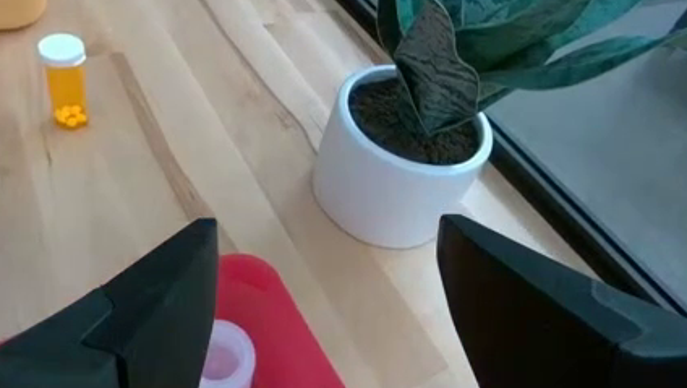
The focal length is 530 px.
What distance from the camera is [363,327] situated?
303 mm

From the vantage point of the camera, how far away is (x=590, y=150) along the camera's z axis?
6.700 ft

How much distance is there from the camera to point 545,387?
0.256 ft

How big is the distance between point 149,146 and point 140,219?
0.06 meters

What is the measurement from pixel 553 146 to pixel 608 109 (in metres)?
0.44

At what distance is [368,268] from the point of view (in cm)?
32.9

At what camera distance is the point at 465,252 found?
9.8cm

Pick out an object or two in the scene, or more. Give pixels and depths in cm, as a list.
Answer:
- orange-tinted bottle (64, 80): 30.8 cm
- red bin (294, 338): 22.2 cm

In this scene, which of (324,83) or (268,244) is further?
(324,83)

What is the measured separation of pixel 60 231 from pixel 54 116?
0.318 ft

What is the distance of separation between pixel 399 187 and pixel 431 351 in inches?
3.62

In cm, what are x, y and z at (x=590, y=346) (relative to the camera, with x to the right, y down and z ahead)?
(2.9, 1.8, 6.8)

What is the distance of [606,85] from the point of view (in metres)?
2.38

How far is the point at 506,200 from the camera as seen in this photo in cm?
40.4

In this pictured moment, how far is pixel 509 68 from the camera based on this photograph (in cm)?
26.3

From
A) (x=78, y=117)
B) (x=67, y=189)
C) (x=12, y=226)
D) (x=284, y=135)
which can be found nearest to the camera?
(x=12, y=226)

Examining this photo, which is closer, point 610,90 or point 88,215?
point 88,215

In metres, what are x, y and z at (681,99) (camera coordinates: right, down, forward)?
(1.471, -0.417, 2.434)
